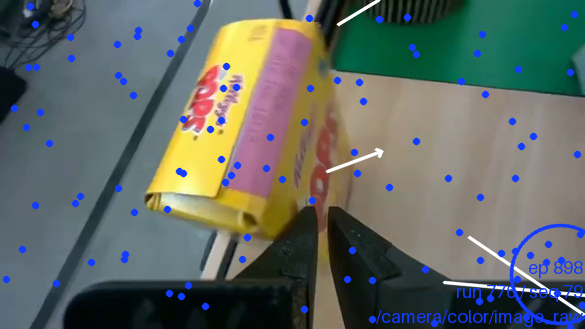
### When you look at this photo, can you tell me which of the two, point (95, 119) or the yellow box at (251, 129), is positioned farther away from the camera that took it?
point (95, 119)

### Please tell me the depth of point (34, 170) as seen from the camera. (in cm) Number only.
148.6

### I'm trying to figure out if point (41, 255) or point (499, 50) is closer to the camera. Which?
point (499, 50)

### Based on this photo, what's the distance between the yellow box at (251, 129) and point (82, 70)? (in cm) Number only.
207.8

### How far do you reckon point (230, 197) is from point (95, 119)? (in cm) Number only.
176.0

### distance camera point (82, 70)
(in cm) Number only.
170.2

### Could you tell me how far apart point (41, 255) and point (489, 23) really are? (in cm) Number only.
172.1

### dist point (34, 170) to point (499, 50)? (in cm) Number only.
194.4

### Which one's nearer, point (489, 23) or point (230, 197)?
point (230, 197)

